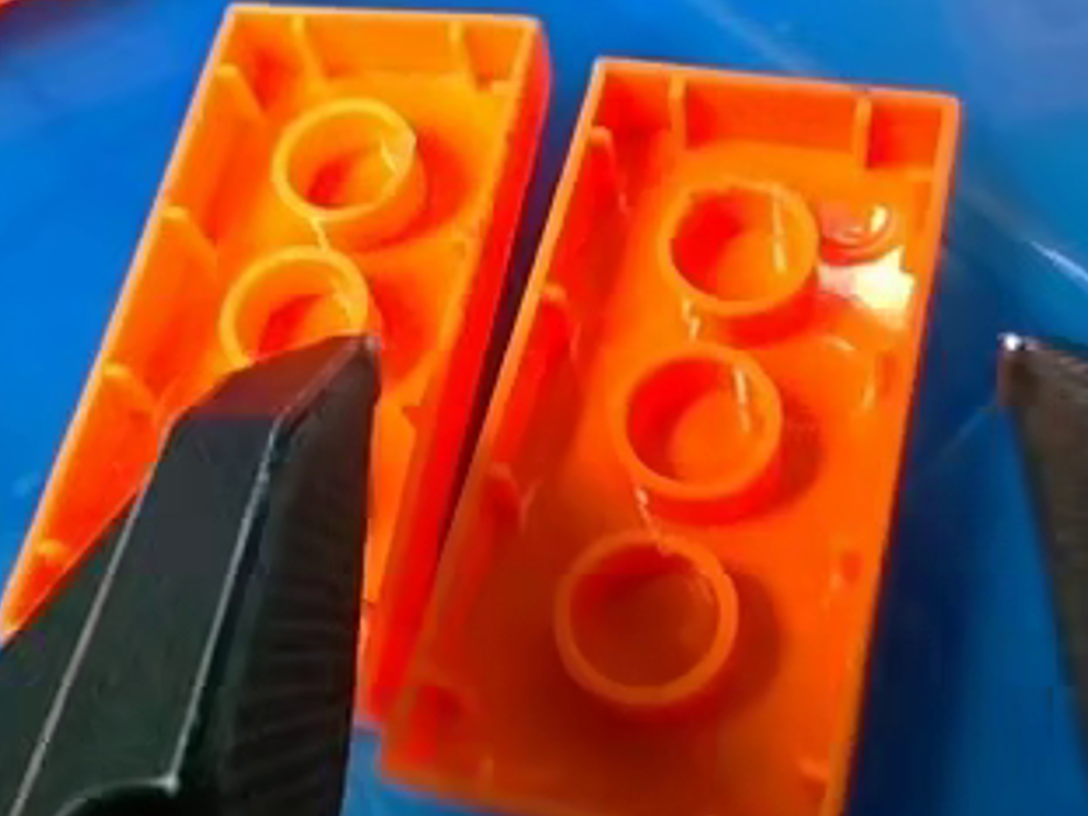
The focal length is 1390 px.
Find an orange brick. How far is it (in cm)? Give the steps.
Location: (638, 677)
Edge pixels: (483, 430), (893, 501)
Apparent size = √((893 - 483)² + (501 - 430)²) = 416 px
Physical size ≈ 3.0 cm
Depth = focal length × physical size / apparent size = 1390 × 3.0 / 416 = 10.0 cm
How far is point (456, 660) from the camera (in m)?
0.10
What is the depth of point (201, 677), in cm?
6.3
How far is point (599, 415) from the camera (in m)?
0.11
